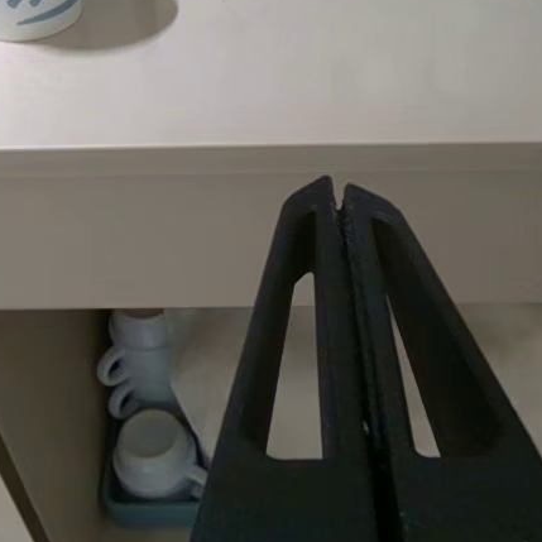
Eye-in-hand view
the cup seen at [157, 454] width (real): 8 cm.
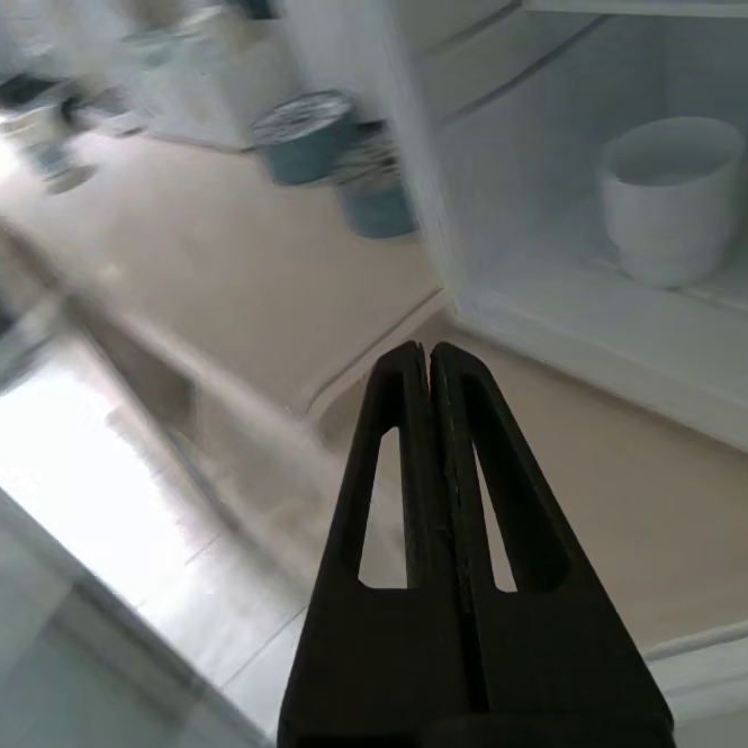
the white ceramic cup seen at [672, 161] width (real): 7 cm.
